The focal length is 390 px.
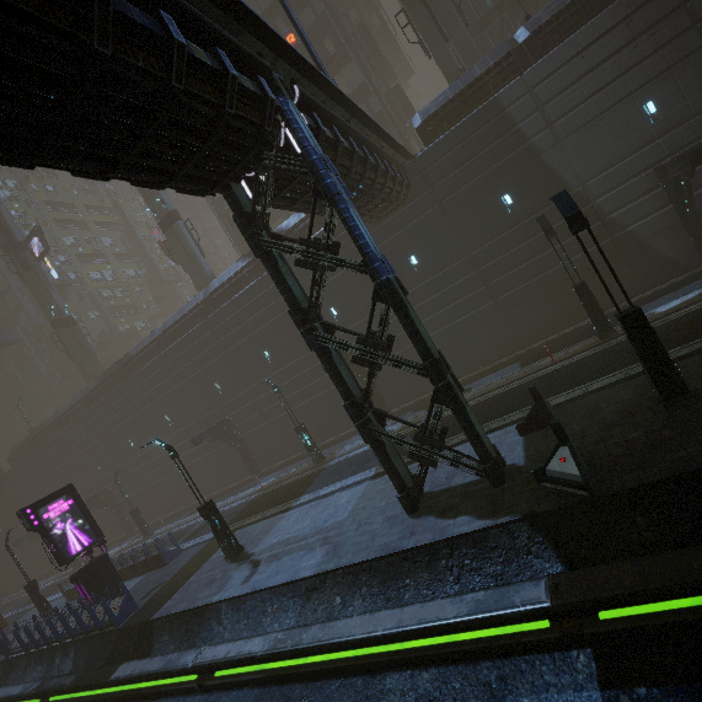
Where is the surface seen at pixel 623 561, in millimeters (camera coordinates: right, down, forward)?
(4550, 3500, 6461)

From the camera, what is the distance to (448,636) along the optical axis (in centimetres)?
767

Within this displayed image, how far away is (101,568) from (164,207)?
88.2 ft

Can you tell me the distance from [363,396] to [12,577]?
6484 centimetres

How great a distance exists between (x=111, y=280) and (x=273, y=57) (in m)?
62.6

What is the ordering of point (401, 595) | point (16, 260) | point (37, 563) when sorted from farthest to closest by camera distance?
point (37, 563) > point (16, 260) > point (401, 595)

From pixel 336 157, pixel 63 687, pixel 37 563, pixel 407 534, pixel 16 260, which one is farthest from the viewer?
pixel 37 563

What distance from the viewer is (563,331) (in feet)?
66.1

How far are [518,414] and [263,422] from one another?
20.3m

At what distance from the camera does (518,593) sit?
23.1ft

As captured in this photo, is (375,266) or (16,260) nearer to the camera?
(375,266)

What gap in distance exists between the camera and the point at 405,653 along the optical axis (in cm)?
792

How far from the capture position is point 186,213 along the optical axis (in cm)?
7968

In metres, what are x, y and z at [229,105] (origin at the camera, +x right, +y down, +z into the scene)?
(-2.38, -4.83, 7.77)

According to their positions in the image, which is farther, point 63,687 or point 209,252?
point 209,252

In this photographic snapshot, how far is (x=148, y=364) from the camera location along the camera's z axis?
32.4 m

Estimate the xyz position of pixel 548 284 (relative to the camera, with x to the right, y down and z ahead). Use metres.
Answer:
(10.21, -3.42, 20.03)

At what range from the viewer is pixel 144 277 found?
6698 cm

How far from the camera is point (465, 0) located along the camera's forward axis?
26.6 metres

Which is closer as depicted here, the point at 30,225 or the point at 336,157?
the point at 336,157

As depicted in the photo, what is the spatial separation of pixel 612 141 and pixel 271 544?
2285 cm

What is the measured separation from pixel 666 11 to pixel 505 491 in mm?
20800

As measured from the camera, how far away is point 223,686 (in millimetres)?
10416
